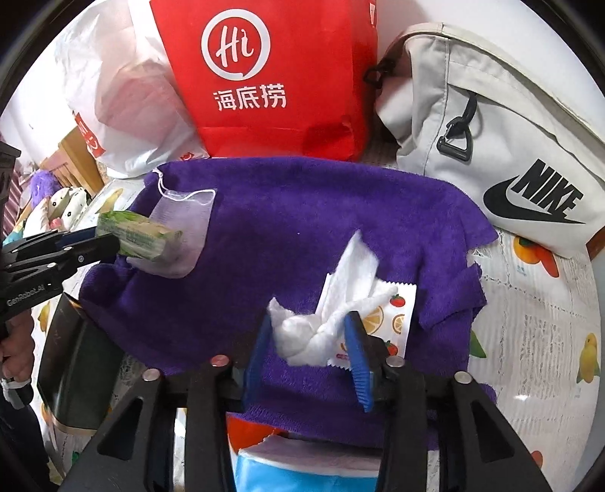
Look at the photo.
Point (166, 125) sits 0.252 m from the camera.
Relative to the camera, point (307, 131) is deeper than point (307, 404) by 0.090 m.
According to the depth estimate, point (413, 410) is 0.051 m from the camera.
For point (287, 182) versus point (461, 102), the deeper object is point (287, 182).
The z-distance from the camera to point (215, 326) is 0.166 m.
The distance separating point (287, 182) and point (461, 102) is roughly 0.186 m.
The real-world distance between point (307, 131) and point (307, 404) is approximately 0.239 m.
